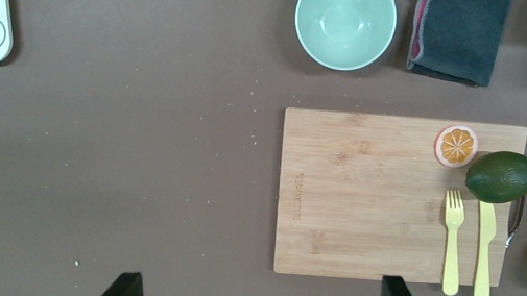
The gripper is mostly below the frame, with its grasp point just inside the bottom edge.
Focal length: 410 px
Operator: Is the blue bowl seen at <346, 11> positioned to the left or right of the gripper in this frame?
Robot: Right.
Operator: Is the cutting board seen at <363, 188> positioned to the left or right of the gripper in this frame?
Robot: Right.
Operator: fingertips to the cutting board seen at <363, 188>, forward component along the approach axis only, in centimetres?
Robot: Approx. 38.7 cm.
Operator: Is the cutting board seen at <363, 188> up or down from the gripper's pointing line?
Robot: Down.
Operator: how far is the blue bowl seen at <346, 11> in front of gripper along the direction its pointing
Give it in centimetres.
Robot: Approx. 37.2 cm.
